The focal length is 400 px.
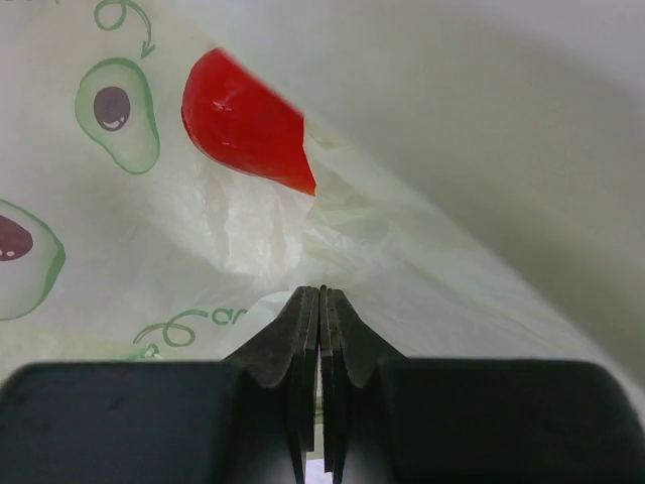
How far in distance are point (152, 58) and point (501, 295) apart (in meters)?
0.21

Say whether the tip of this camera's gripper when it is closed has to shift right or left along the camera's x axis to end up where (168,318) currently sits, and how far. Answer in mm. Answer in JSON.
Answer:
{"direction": "left", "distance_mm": 79}

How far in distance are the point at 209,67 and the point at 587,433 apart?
16.8 cm

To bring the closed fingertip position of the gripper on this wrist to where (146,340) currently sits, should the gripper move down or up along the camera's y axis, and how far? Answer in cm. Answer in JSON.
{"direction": "down", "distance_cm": 3.5}

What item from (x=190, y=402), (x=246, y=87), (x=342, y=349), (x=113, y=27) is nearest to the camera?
(x=190, y=402)

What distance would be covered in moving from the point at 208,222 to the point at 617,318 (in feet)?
0.67

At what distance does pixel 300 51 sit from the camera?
189 mm

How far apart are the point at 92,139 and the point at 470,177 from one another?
0.20 meters

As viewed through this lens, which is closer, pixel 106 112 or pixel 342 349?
pixel 342 349

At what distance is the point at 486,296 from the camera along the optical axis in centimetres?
19.0

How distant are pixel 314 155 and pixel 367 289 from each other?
6.8 cm

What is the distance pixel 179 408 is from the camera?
3.1 cm

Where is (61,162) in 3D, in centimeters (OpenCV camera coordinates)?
(-14.1, -4.3, 21.5)

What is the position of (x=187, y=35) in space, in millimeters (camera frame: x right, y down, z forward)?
(-64, -99, 190)

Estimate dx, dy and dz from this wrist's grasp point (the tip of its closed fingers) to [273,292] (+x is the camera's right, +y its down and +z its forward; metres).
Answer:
(-0.021, 0.008, 0.051)

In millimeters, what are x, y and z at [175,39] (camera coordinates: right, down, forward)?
(-70, -98, 192)

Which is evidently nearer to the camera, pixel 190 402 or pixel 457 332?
pixel 190 402

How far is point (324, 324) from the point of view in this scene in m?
0.11

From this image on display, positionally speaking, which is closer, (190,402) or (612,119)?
(190,402)

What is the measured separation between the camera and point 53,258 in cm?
21.9

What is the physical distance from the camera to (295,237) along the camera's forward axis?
7.83 inches

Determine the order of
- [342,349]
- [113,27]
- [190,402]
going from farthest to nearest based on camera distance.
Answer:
1. [113,27]
2. [342,349]
3. [190,402]

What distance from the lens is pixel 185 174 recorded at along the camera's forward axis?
210 millimetres

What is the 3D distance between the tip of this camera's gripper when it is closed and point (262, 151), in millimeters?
62

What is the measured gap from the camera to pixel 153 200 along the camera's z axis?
214 mm

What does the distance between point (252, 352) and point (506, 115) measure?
0.522 ft

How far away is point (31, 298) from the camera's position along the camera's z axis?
0.719ft
